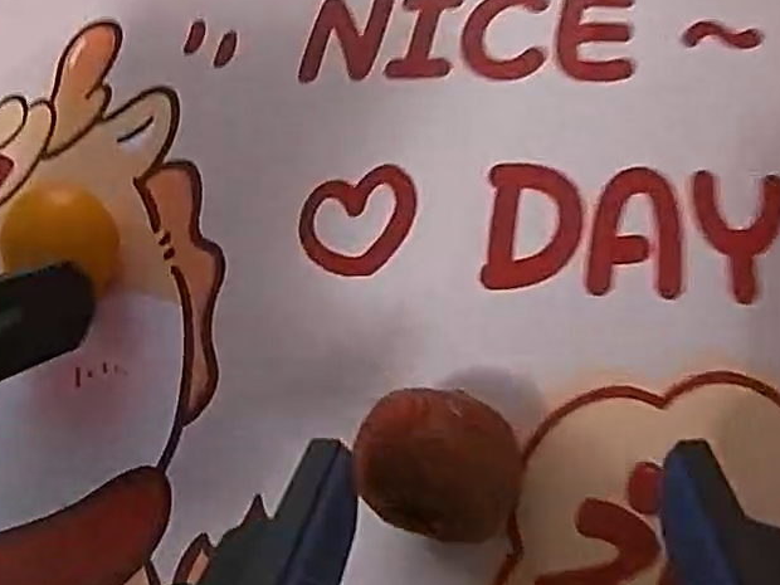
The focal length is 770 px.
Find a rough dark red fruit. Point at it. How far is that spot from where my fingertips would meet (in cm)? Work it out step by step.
Where the fingertips would meet: at (513, 469), depth: about 12.9 cm
Rough dark red fruit: at (438, 461), depth: about 13.4 cm
Forward = object depth - fingertip depth = 13.4 - 12.9 = 0.5 cm
Right of the fingertips: about -1.3 cm
Down from the fingertips: about 0.0 cm
Straight-line distance = sqrt(forward^2 + right^2 + down^2) = sqrt(0.5^2 + (-1.3)^2 + 0.0^2) = 1.4 cm
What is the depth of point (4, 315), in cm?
11.7
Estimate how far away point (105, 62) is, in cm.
22.0
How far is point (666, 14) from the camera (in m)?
0.193
